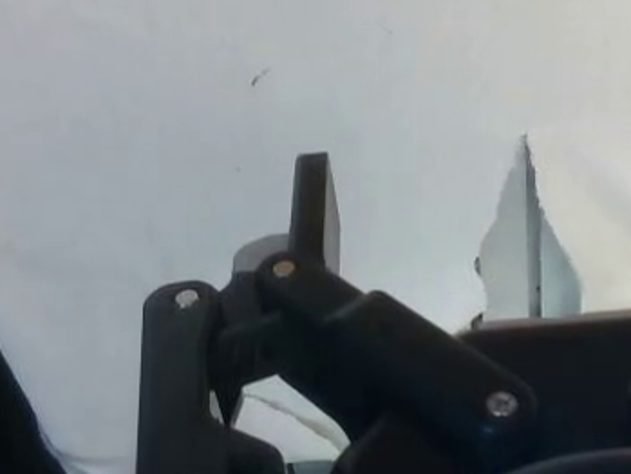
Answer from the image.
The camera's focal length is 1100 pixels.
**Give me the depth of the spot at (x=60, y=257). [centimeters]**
73.9 centimeters

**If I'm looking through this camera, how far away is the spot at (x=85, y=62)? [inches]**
24.8 inches

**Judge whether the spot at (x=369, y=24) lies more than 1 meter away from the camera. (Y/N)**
N

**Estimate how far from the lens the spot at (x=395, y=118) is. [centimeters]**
63.6 centimeters

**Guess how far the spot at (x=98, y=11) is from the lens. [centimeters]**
60.7 centimeters

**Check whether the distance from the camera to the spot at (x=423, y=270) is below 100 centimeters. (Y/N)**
Y

